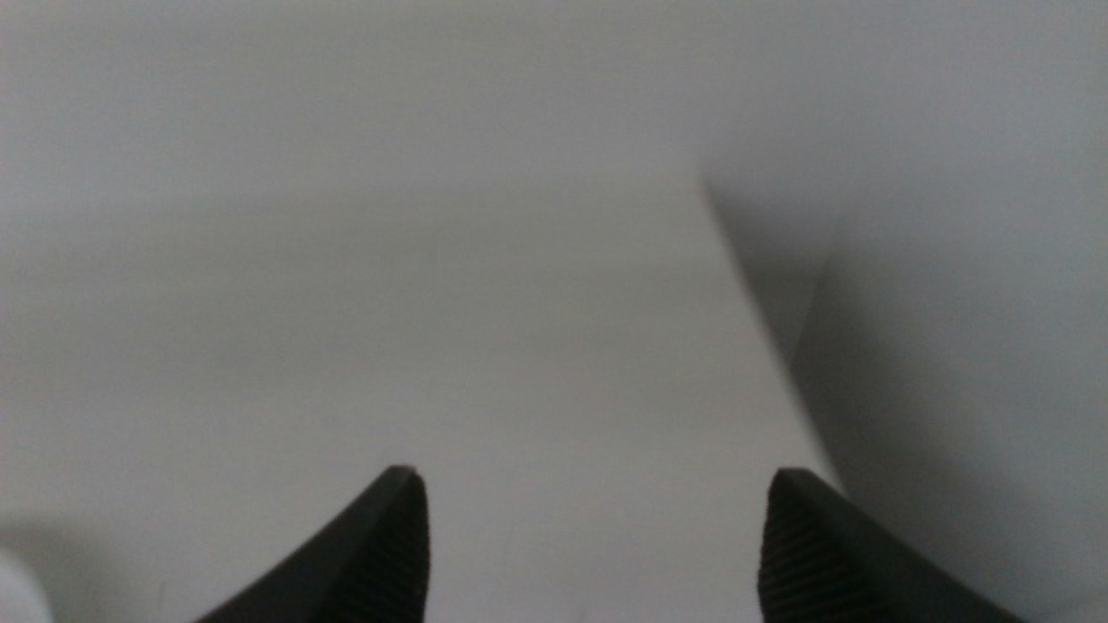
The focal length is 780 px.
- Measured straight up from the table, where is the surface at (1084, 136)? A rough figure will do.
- ~0.13 meters
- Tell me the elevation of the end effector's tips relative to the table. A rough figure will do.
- ~0.29 meters
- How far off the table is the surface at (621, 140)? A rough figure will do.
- ~0.04 meters
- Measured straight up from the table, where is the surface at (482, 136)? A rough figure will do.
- ~0.05 meters
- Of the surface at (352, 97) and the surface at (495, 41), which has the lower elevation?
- the surface at (352, 97)
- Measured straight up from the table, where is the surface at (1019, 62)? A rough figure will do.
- ~0.15 meters
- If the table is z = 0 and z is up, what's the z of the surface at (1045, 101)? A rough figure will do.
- ~0.14 meters
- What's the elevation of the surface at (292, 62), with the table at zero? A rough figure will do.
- ~0.12 meters
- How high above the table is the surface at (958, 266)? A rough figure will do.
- ~0.00 meters
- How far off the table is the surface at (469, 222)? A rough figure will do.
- ~0.00 meters
